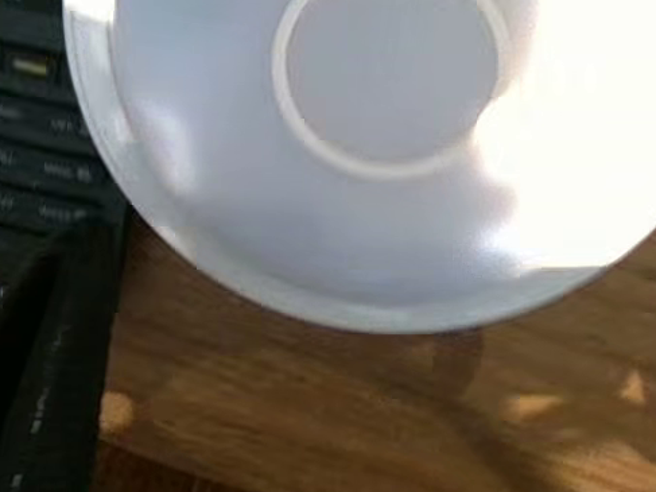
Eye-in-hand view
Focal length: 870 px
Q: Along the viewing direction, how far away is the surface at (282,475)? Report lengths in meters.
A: around 0.209 meters
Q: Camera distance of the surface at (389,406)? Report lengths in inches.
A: around 7.7 inches
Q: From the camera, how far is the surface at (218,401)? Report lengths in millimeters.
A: around 200 millimeters
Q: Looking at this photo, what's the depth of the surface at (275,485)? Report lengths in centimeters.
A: around 21.1 centimeters
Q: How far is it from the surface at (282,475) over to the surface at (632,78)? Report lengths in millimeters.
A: around 133 millimeters
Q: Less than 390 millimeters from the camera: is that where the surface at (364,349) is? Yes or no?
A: yes
